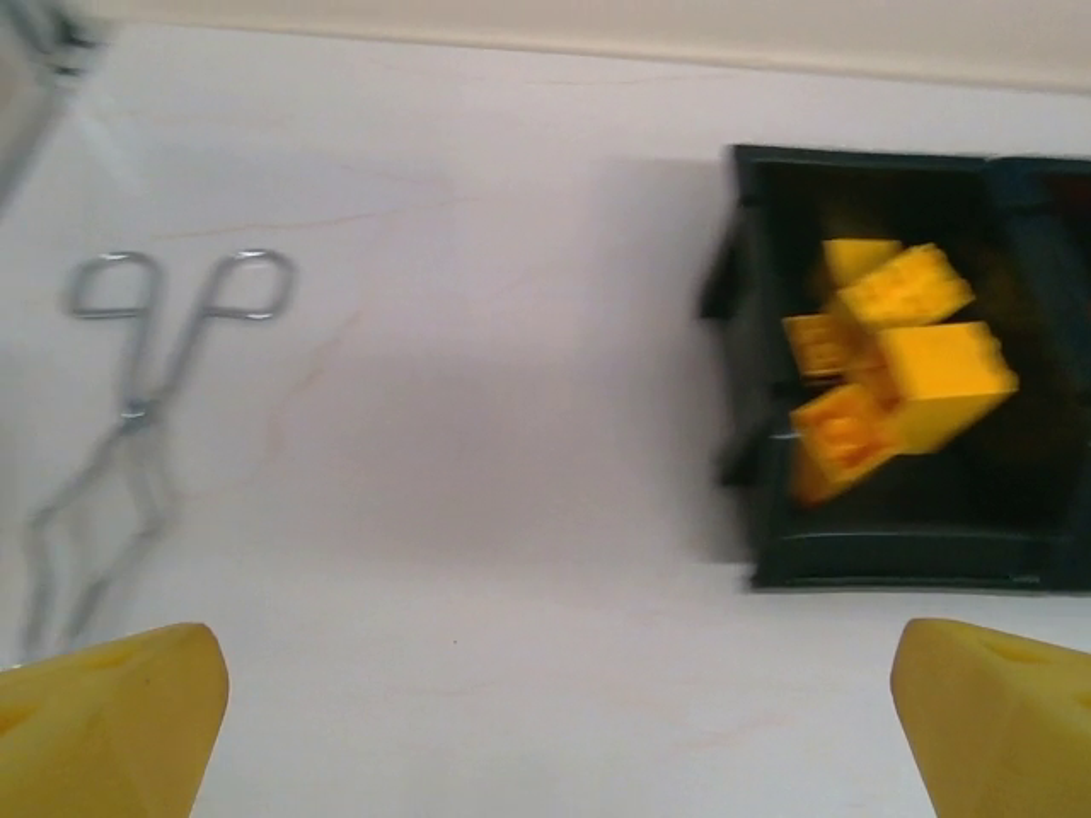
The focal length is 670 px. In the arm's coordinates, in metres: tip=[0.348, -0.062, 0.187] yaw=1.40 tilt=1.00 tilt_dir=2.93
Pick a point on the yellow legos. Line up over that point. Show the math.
Yellow legos: pixel (895, 367)
Spot straight below the gripper: (531, 755)
Offset right in the picture ~ 0.138 m
Offset up in the picture ~ 0.126 m
Picture right, in the arm's axes = (cos(yaw), sin(yaw)) = (cos(1.40), sin(1.40)) = (0.170, 0.985)
Picture up, in the arm's axes = (-sin(yaw), cos(yaw)) = (-0.985, 0.170)
Move = offset right * picture right + offset up * picture up = 0.138 * (0.170, 0.985) + 0.126 * (-0.985, 0.170) = (-0.101, 0.157) m
Target = tip + move = (0.348, -0.062) + (-0.101, 0.157) = (0.247, 0.095) m
Length of the move = sqrt((-0.101)**2 + 0.157**2) = 0.187 m
Lined up before the move (within 0.02 m)? 0.187 >= 0.02, so no
